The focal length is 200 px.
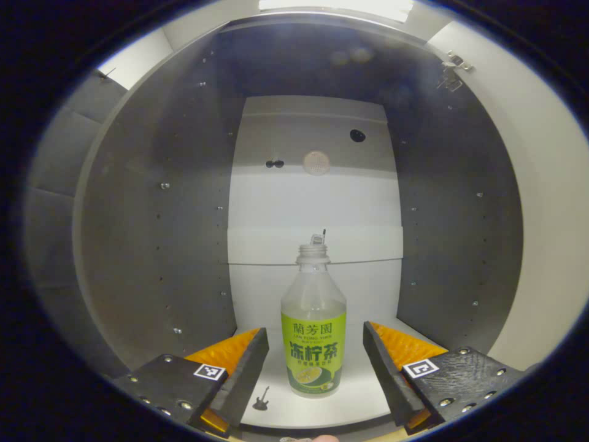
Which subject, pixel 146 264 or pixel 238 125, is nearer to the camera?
pixel 146 264

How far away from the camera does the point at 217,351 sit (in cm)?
9.5

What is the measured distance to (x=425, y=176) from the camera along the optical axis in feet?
1.008

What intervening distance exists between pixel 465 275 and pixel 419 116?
0.350m

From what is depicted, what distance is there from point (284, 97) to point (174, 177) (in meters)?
0.423

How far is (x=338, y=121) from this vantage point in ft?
1.412

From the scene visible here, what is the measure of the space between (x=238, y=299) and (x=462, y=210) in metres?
0.459

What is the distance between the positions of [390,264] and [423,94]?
435 mm

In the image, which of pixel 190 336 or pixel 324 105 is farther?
pixel 324 105

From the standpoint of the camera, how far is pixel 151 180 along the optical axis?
0.145 meters

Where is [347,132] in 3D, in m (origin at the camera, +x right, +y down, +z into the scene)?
(0.127, -0.248, 0.427)

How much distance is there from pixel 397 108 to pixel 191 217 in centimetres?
51.5

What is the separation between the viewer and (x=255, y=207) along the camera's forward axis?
39.9 centimetres

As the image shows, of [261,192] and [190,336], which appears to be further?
[261,192]

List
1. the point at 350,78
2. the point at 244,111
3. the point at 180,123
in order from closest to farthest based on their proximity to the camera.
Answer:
1. the point at 180,123
2. the point at 350,78
3. the point at 244,111

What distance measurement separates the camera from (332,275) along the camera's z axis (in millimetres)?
388

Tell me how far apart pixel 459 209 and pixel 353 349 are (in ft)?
1.088

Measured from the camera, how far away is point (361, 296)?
38.5 cm

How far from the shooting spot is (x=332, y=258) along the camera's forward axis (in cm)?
38.9

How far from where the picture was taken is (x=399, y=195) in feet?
1.356

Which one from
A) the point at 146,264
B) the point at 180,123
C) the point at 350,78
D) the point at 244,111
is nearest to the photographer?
the point at 146,264

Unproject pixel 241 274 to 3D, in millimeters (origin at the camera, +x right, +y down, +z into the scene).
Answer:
(-112, 124, 384)

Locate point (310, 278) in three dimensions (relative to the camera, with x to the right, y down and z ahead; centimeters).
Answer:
(1.5, 6.3, 18.0)
